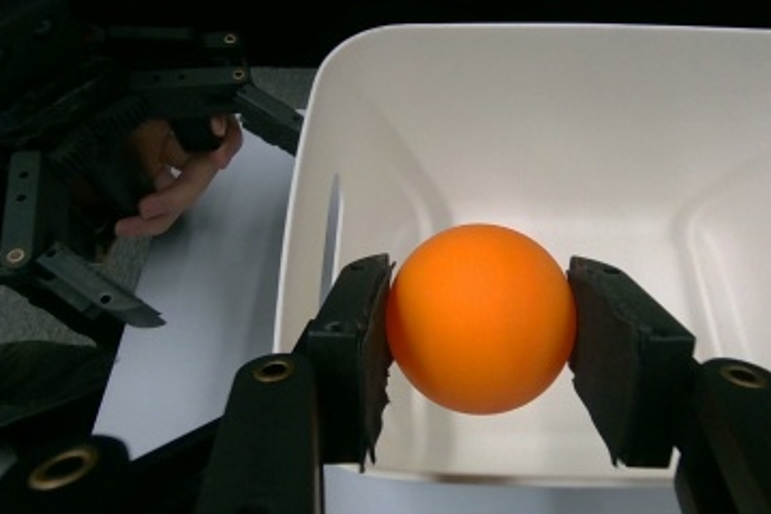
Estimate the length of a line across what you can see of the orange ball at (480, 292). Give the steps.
Real span ≈ 3.7 cm
Opposite edges: (480, 223), (480, 412)
Span in pixels = 412 − 223 = 189 px
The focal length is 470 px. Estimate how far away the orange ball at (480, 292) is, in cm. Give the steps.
Distance from the camera = focal length × real span ÷ span in pixels = 470 × 3.7 ÷ 189 = 9.2 cm
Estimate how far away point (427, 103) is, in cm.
24.2
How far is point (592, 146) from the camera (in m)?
0.273
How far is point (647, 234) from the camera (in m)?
0.323
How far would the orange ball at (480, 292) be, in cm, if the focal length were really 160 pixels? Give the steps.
Distance from the camera = focal length × real span ÷ span in pixels = 160 × 3.7 ÷ 189 = 3.1 cm
